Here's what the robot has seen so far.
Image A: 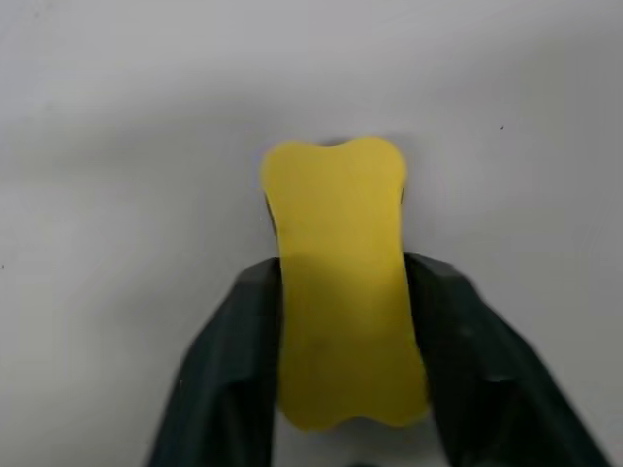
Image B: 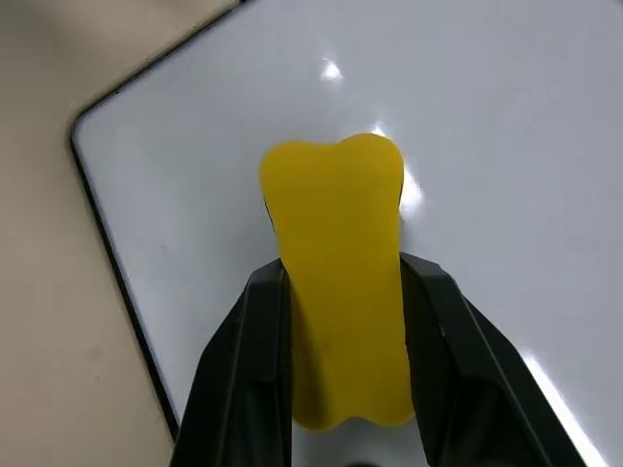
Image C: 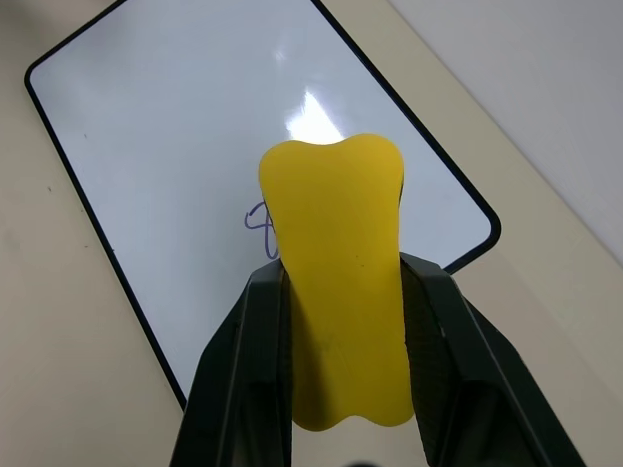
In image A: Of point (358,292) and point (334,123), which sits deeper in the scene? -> Point (334,123)
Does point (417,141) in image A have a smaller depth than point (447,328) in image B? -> No
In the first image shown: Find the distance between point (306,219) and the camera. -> 9.4 cm
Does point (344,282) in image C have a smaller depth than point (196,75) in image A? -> Yes
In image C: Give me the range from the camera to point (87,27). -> 28.1 cm
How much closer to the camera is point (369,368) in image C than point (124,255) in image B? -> 5.0 cm
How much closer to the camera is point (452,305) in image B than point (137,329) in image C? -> 16.7 cm
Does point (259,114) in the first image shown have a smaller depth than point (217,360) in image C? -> No
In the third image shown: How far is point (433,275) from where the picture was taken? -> 8.0 cm
